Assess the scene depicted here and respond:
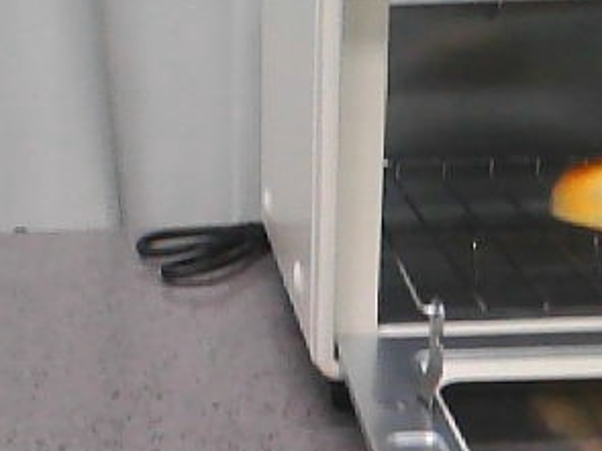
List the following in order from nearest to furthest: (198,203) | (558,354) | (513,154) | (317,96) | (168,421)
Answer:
(317,96) < (558,354) < (168,421) < (513,154) < (198,203)

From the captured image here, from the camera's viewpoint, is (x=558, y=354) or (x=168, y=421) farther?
(x=168, y=421)

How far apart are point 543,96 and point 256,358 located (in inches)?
8.60

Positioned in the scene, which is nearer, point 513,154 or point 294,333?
point 294,333

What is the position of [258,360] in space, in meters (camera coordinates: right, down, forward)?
(-0.021, 0.066, 0.492)

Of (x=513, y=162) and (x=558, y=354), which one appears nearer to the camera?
(x=558, y=354)

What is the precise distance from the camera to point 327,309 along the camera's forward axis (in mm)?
406

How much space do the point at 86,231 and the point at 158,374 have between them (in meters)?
0.23

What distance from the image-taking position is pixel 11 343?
20.00 inches

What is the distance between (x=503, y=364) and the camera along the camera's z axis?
399 millimetres

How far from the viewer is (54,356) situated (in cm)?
49.3

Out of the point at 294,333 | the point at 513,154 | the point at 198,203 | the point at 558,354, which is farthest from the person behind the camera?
the point at 198,203

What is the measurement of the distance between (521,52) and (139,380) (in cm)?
27.0

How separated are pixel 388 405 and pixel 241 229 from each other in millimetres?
290

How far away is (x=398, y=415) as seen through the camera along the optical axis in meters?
0.36

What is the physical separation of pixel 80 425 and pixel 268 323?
0.14 meters

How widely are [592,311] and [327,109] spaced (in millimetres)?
145

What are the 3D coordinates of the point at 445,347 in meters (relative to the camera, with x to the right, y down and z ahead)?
(0.057, 0.049, 0.407)

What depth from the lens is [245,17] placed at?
0.65m

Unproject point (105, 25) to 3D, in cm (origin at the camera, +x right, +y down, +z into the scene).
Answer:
(-13.1, -13.4, 66.7)

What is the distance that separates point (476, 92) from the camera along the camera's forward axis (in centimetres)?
56.0

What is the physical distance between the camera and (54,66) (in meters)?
0.65

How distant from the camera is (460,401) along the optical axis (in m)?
0.42
